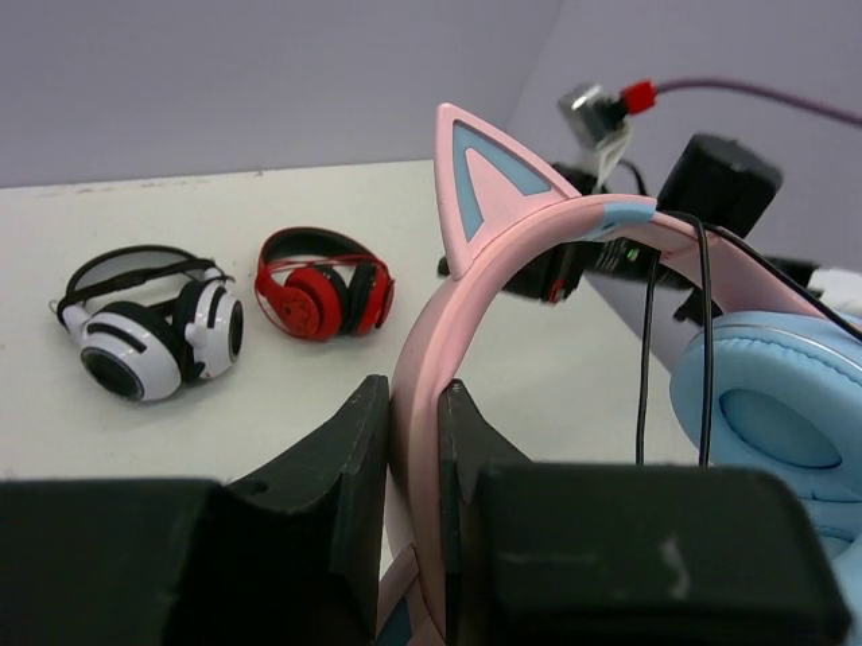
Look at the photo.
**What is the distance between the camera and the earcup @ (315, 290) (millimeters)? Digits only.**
573

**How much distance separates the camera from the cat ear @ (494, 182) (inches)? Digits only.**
6.0

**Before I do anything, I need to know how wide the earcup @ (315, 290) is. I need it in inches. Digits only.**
2.7

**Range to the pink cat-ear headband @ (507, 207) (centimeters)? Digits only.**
15.0

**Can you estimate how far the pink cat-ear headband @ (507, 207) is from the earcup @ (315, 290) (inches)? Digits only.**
17.7

